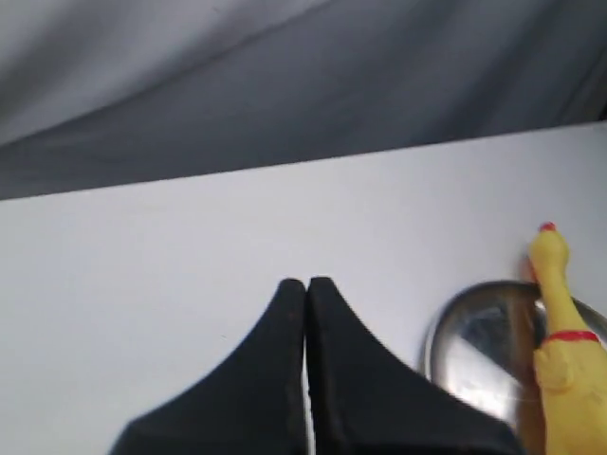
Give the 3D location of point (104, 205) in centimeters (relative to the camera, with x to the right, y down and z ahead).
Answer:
(-23.0, -0.1, 54.8)

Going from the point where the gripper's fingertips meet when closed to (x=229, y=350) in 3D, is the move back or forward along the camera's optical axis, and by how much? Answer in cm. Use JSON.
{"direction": "forward", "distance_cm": 34.1}

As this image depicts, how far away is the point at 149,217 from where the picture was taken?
54.5cm

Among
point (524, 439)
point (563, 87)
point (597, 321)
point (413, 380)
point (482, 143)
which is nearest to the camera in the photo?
point (413, 380)

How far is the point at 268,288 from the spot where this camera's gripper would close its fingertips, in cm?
39.6

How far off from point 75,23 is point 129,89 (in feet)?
0.470

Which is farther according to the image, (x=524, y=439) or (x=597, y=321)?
(x=597, y=321)

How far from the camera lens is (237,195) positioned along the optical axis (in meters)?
0.586

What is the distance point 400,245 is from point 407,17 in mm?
493

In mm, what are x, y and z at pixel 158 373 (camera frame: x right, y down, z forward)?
(-133, 155, 438)

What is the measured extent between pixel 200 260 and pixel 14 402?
0.208 m

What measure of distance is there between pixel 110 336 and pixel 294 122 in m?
0.619

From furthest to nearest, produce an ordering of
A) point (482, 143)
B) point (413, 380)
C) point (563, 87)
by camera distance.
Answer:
point (563, 87) → point (482, 143) → point (413, 380)

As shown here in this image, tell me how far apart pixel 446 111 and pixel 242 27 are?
57.3 cm

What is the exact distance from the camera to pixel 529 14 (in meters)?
0.963

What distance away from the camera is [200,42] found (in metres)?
0.731

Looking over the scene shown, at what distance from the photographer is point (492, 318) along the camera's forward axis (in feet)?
1.702

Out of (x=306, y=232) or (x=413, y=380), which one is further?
(x=306, y=232)

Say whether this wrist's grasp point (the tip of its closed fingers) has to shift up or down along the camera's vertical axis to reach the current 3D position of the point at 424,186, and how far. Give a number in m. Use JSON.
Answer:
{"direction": "up", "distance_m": 0.060}

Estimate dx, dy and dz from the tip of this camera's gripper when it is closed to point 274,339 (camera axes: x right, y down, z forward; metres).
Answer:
(-0.007, -0.008, -0.035)

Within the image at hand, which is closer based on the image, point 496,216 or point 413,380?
point 413,380

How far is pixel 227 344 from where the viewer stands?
0.464m

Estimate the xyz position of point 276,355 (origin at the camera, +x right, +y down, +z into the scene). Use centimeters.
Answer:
(-0.4, 2.5, 7.9)

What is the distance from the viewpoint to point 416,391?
0.066 meters

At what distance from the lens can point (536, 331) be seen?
1.694 ft

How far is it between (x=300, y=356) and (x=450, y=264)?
52.0 cm

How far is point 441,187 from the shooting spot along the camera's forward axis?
65.0 centimetres
